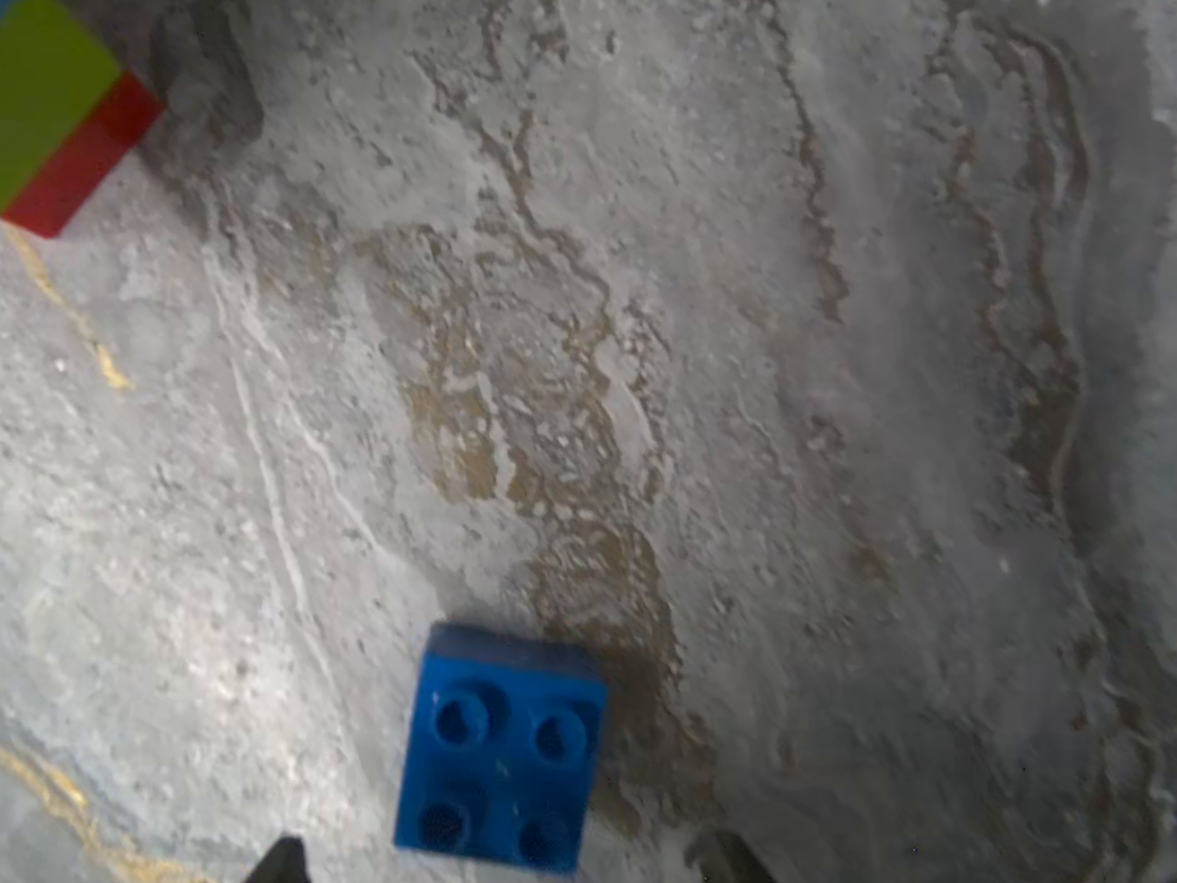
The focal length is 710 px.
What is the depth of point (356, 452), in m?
0.14
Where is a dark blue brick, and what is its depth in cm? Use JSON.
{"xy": [513, 701], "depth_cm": 12.0}
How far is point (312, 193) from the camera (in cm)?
13.3
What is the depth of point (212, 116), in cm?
13.2
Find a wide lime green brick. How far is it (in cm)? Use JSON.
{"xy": [38, 72], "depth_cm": 8.5}
